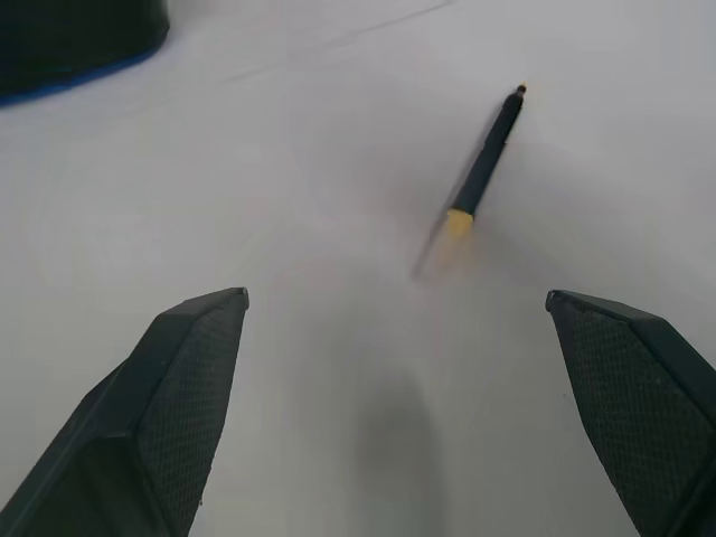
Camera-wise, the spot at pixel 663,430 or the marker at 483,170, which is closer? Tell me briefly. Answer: Going with the spot at pixel 663,430.
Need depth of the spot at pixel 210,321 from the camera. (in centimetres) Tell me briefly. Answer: About 8.0 cm from the camera.
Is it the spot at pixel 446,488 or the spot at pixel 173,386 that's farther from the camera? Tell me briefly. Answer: Probably the spot at pixel 446,488.
